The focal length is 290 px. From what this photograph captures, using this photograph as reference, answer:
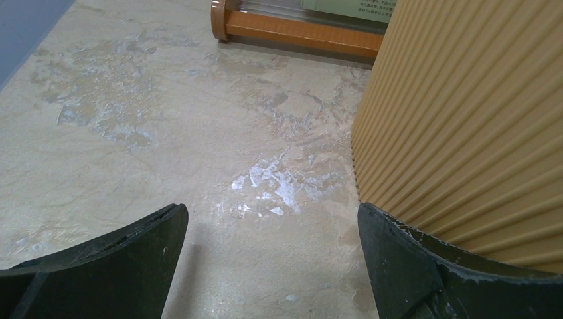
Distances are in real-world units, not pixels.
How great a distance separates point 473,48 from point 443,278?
0.247ft

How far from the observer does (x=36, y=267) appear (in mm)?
68

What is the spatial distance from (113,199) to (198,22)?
0.586 feet

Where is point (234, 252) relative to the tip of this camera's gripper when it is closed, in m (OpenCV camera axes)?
(-0.023, 0.031, 0.025)

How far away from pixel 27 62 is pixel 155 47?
97 millimetres

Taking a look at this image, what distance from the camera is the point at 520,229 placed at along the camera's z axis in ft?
0.258

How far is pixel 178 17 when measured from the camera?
0.267 meters

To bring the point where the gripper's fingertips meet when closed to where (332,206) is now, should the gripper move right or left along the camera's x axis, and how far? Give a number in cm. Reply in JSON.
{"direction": "right", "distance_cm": 3.9}

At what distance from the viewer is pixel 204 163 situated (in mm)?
199

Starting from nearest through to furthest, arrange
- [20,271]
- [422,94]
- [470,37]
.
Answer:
[20,271], [470,37], [422,94]

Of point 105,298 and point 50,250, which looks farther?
point 50,250

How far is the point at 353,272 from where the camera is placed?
17.4 centimetres

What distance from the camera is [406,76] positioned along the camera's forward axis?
13.6cm

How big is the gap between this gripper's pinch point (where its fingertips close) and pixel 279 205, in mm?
41

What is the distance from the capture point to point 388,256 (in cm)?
10.5

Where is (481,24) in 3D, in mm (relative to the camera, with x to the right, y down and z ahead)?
(63, -44, 91)

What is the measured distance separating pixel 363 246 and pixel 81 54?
263 millimetres

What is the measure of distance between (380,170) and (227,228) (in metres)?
0.099

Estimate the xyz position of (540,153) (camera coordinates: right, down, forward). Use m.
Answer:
(0.065, -0.002, 0.072)

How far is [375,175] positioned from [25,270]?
0.513ft

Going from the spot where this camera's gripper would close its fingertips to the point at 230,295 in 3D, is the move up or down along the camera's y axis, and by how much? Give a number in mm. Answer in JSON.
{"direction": "down", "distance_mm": 52}

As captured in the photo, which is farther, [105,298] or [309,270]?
[309,270]

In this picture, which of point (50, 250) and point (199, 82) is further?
point (199, 82)

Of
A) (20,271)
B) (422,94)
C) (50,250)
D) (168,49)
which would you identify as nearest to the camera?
(20,271)

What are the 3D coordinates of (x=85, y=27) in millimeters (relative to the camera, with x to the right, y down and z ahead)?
(-178, -120, 251)

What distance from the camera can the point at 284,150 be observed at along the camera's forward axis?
0.688ft

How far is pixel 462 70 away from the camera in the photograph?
10.0 cm
